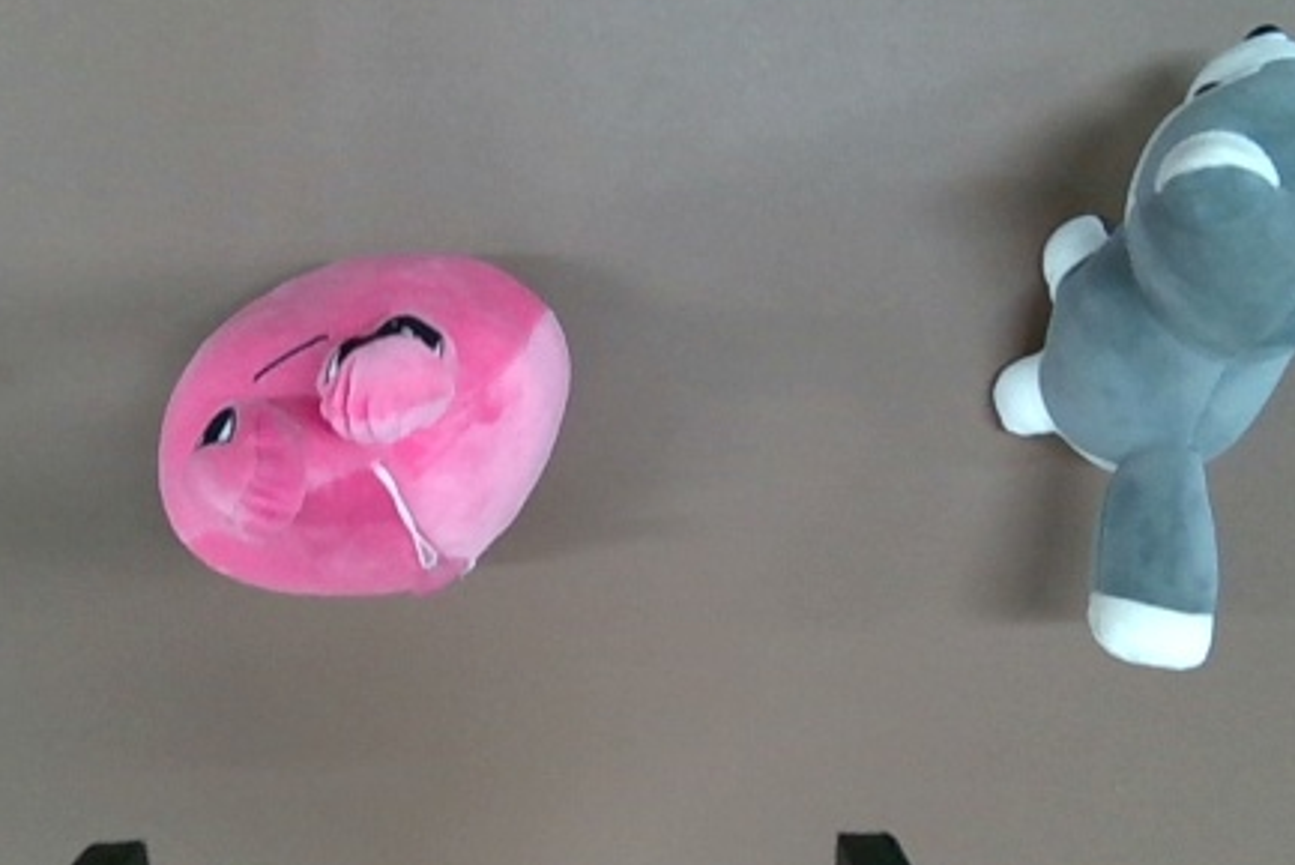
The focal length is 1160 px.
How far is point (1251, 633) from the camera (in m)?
0.629
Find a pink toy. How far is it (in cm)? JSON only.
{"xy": [363, 429], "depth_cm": 40.8}
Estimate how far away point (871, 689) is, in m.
0.635
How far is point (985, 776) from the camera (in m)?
0.649
